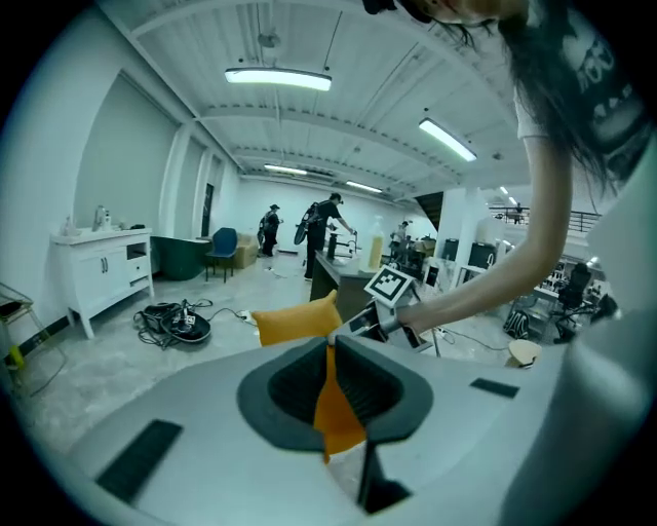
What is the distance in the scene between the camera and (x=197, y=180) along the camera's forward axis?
2.47 m

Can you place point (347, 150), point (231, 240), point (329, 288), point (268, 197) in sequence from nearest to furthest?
point (329, 288) → point (231, 240) → point (347, 150) → point (268, 197)

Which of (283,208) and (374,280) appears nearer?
(374,280)

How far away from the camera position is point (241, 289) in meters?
1.99

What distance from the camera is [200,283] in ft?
6.14

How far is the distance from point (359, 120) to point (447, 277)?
3.39 meters

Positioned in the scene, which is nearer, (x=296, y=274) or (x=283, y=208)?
(x=296, y=274)

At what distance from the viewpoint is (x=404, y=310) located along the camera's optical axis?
256 millimetres

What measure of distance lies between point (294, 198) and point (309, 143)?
1.81 meters

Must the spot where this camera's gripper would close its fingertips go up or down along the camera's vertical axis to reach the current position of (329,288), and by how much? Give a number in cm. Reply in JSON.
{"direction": "down", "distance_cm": 17.5}

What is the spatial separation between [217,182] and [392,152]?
14.114 feet

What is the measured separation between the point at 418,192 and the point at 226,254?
16.745 ft

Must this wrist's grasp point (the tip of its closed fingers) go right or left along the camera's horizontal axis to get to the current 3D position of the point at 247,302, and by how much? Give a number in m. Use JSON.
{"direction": "left", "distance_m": 0.973}

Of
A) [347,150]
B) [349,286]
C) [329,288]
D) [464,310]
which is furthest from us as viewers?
[347,150]

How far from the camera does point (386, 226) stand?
487.9 centimetres

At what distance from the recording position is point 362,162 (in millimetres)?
3551

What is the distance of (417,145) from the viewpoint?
228.7cm

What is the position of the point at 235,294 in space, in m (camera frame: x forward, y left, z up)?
(1.811, 1.217, -0.423)

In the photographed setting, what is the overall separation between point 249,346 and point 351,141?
3.72 metres

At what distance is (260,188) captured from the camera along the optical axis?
4.24 meters

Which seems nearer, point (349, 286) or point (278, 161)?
point (349, 286)

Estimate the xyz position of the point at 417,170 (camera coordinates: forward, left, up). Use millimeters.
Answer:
(3236, -2221, 2318)

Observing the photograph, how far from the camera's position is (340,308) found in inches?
29.75

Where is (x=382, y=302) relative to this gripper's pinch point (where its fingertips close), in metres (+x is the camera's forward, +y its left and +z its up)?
(0.135, -0.081, -0.014)

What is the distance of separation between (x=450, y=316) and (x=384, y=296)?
0.424 ft

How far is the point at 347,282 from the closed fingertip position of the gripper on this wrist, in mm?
625

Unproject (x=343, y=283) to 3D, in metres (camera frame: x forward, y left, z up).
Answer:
(0.727, -0.069, -0.101)
